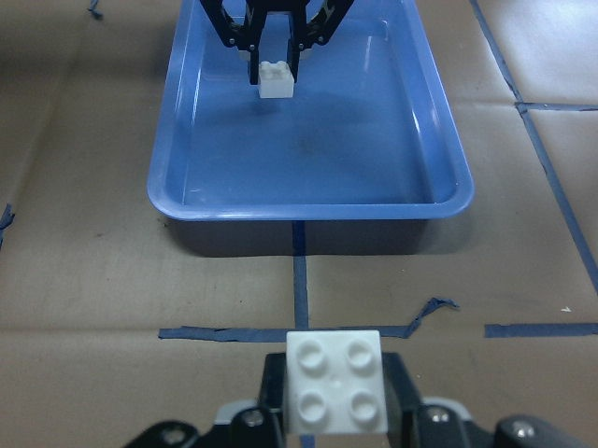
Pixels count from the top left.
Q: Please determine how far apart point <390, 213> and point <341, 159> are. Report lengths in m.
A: 0.092 m.
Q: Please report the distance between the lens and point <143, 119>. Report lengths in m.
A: 0.425 m.
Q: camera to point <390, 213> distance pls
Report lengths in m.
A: 0.335 m.
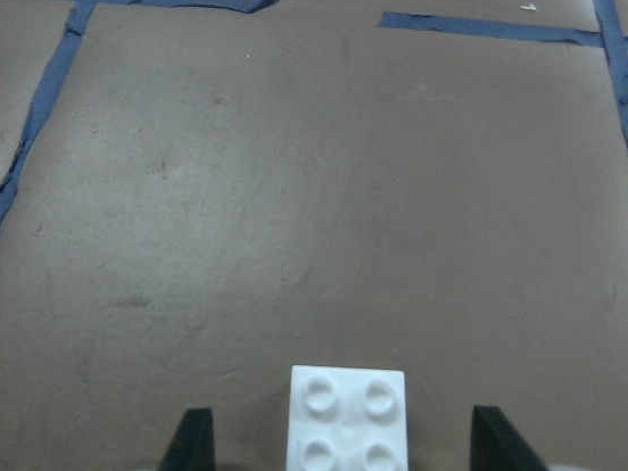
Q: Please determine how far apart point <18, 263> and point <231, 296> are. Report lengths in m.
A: 0.075 m.
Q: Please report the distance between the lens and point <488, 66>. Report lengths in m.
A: 0.230 m.
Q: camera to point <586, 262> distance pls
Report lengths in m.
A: 0.189 m.
